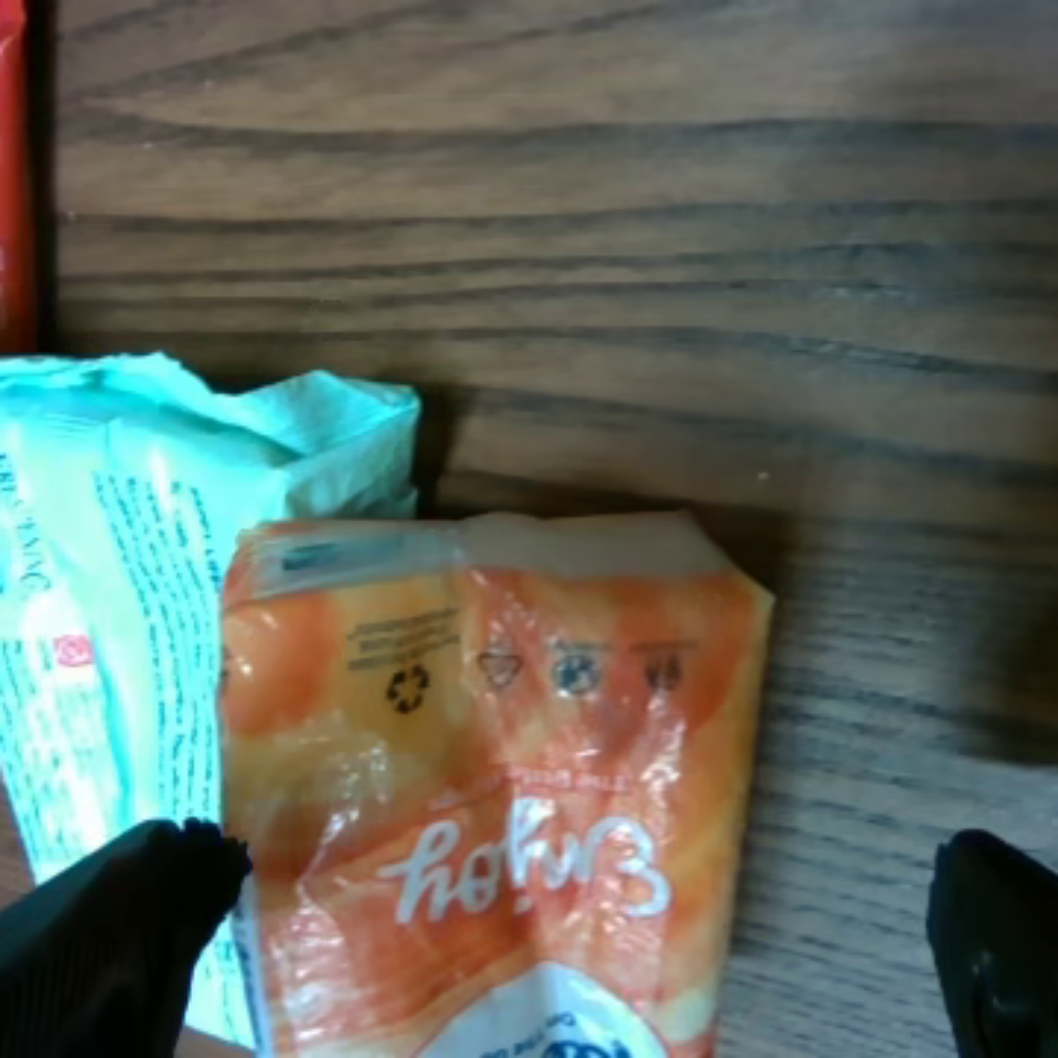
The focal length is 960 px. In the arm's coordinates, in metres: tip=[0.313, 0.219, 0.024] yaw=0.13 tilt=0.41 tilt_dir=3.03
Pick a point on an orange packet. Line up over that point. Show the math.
Orange packet: at (498, 794)
Where the gripper would land: (580, 860)
Error right in the picture ≈ -0.009 m
Error up in the picture ≈ 0.006 m
Picture right, in the arm's axes = (cos(yaw), sin(yaw)) = (cos(0.13), sin(0.13)) = (0.992, 0.130)
Picture up, in the arm's axes = (-sin(yaw), cos(yaw)) = (-0.130, 0.992)
Move = error right * picture right + error up * picture up = -0.009 * (0.992, 0.130) + 0.006 * (-0.130, 0.992) = (-0.010, 0.005) m
New position = tip + move = (0.313, 0.219) + (-0.010, 0.005) = (0.303, 0.224) m
Length of the move = sqrt((-0.010)^2 + 0.005^2) = 0.011 m
Lined up already (within 0.02 m)? 0.011 < 0.02, so yes
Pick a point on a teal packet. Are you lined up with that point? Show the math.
Teal packet: at (80, 559)
Where the gripper would land: (580, 860)
Error right in the picture ≈ -0.073 m
Error up in the picture ≈ 0.020 m
Picture right, in the arm's axes = (cos(yaw), sin(yaw)) = (cos(0.13), sin(0.13)) = (0.992, 0.130)
Picture up, in the arm's axes = (-sin(yaw), cos(yaw)) = (-0.130, 0.992)
Move = error right * picture right + error up * picture up = -0.073 * (0.992, 0.130) + 0.020 * (-0.130, 0.992) = (-0.075, 0.010) m
New position = tip + move = (0.313, 0.219) + (-0.075, 0.010) = (0.238, 0.229) m
Length of the move = sqrt((-0.075)^2 + 0.010^2) = 0.076 m
Lined up (within 0.02 m)? 0.076 >= 0.02, so no
